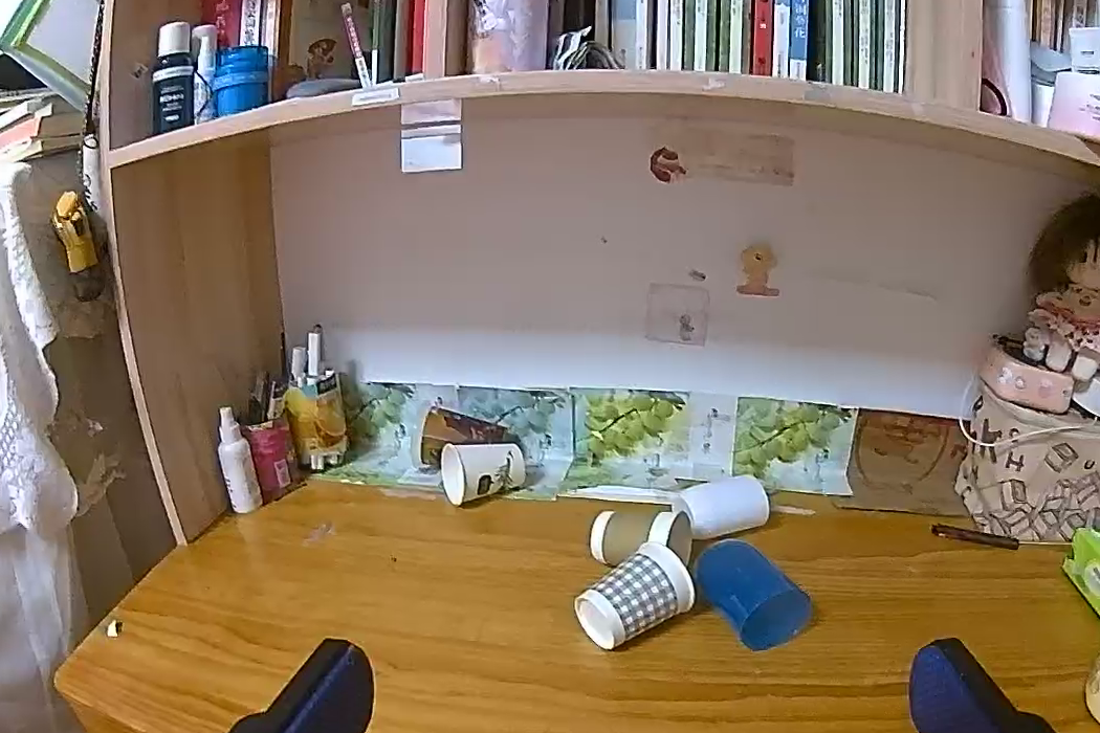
true length of the blue cup near (754, 596): 0.114 m
3D dist the checked cup near (636, 596) to the desk near (466, 704): 0.167 m
the blue cup near (754, 596) width estimate: 0.065 m
the desk near (466, 704) depth from viewpoint: 0.478 m
the blue cup near (754, 596) distance from viewpoint: 0.532 m
